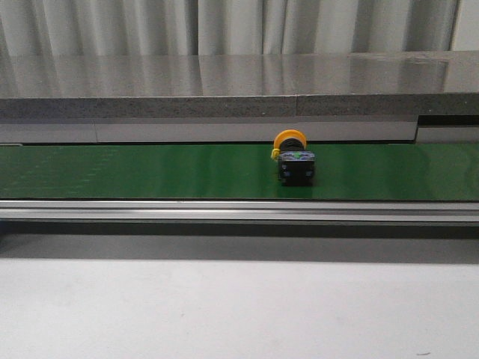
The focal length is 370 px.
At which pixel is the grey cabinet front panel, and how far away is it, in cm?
(462, 129), 67.1 cm
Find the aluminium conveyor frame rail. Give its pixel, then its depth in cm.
(10, 209), 37.5 cm
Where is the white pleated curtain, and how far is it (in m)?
(29, 28), 1.261 m
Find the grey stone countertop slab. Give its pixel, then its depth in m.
(446, 83), 1.221 m
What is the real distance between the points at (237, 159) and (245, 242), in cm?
10.3
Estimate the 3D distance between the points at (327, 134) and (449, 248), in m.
0.34
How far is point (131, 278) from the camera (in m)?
0.36
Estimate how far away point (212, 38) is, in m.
1.22
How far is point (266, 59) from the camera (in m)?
1.22
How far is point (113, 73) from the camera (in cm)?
128.3
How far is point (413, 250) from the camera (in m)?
0.39
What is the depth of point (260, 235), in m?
0.42
